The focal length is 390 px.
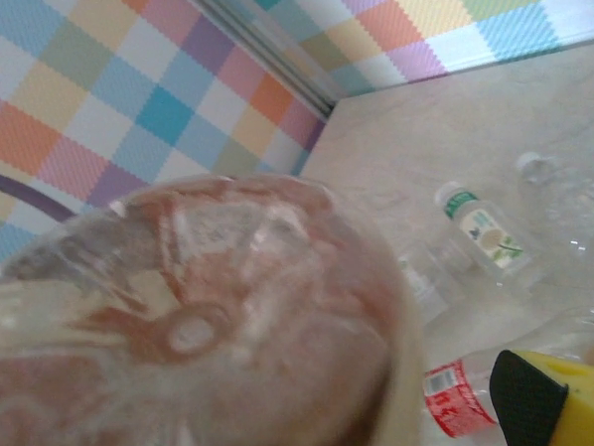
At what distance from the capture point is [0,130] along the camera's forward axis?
0.617 meters

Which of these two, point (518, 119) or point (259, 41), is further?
point (259, 41)

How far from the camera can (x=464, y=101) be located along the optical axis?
0.605 meters

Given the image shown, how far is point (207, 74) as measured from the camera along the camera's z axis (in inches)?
31.28

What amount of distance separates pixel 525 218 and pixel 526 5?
277 millimetres

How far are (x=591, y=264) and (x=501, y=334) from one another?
108mm

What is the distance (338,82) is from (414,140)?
11.32 inches

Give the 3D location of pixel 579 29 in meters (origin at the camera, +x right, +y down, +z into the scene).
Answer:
(0.355, -0.244, 0.492)

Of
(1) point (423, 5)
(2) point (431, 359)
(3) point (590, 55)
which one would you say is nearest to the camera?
(2) point (431, 359)

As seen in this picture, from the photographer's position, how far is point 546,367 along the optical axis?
0.080m

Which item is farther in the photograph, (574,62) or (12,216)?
(12,216)

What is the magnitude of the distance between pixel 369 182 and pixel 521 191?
26.1 cm

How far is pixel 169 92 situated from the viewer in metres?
0.757

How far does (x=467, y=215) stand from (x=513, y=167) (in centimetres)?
11.4

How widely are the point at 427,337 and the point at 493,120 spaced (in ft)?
1.034

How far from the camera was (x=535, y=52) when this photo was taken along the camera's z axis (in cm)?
54.9

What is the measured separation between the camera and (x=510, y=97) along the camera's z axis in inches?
21.41

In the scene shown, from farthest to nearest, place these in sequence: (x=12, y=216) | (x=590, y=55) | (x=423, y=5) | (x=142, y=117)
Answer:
(x=142, y=117) → (x=12, y=216) → (x=423, y=5) → (x=590, y=55)

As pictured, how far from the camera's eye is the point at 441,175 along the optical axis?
1.864ft

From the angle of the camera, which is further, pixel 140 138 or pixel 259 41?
pixel 259 41

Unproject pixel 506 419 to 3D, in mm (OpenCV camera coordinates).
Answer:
(48, 45, 88)

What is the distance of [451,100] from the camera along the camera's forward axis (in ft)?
2.063

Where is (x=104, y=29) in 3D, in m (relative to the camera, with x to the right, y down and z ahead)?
(-0.340, -0.343, 0.684)
